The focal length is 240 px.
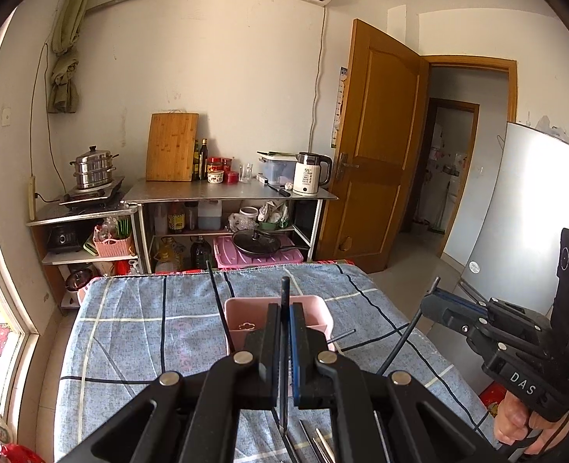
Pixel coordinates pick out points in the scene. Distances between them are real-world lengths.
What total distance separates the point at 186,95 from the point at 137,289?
127.4 centimetres

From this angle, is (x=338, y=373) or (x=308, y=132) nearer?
(x=338, y=373)

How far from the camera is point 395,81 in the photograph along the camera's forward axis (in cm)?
129.4

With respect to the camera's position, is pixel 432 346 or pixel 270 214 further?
pixel 270 214

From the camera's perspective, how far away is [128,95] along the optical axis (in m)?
1.076

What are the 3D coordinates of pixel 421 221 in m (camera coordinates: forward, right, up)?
(3.265, 2.111, 0.190)

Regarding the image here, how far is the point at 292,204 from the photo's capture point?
1.732 metres

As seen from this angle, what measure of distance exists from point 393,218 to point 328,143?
31.34 inches

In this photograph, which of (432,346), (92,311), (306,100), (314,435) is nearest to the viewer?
(314,435)

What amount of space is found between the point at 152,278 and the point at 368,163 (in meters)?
1.443

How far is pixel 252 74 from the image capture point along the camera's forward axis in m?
1.320

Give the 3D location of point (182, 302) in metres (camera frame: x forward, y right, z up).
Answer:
(0.470, -0.223, -0.152)

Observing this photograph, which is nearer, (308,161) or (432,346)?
(432,346)

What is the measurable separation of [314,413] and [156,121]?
1.570m

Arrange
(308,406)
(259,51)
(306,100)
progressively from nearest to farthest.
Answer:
(308,406)
(259,51)
(306,100)

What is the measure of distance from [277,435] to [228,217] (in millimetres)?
1436

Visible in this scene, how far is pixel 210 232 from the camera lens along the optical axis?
1.488 metres

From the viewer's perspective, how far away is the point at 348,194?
5.083 ft

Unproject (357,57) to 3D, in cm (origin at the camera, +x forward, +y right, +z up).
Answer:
(114.8, 45.0, 108.8)

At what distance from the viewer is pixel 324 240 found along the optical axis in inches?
64.63

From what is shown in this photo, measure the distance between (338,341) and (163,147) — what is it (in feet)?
4.596

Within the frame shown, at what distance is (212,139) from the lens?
55.64 inches

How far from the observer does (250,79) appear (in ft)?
4.368
